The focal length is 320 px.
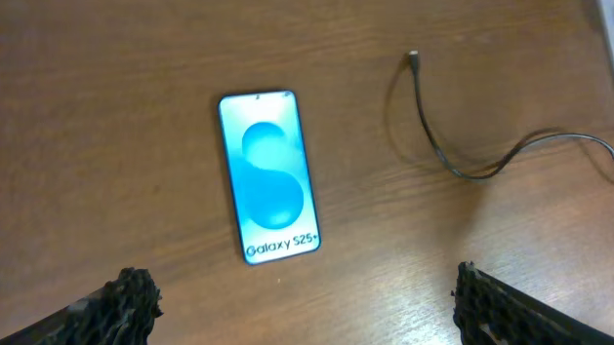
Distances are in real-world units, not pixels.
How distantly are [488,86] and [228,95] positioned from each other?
12.45 inches

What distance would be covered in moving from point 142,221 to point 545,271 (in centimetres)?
47.2

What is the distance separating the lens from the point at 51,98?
0.265m

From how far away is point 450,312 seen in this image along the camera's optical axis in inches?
13.98

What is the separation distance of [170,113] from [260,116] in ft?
0.267

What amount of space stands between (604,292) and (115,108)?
2.070ft

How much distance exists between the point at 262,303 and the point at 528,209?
1.139 ft

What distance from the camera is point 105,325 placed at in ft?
0.245

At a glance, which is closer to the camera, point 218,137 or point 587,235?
point 218,137

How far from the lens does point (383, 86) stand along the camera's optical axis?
352 mm

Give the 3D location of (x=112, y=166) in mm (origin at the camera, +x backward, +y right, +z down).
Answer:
(-274, -168, -5)

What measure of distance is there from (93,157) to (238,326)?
0.198m

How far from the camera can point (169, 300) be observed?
0.278 meters

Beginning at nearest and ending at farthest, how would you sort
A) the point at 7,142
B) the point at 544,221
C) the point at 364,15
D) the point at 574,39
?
the point at 7,142 < the point at 364,15 < the point at 544,221 < the point at 574,39

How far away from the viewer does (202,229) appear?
11.41 inches

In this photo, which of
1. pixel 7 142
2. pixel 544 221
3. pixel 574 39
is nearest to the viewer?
pixel 7 142

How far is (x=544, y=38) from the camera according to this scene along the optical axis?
426mm

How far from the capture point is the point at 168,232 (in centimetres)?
28.2

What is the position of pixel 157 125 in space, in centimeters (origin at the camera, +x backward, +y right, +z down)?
(-28.6, -13.5, -4.3)

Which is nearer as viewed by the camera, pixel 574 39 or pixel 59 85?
pixel 59 85

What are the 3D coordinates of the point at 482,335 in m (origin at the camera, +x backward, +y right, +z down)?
(-0.085, 0.048, 0.044)

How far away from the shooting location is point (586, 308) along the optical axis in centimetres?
41.3

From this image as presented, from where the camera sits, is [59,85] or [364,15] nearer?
[59,85]
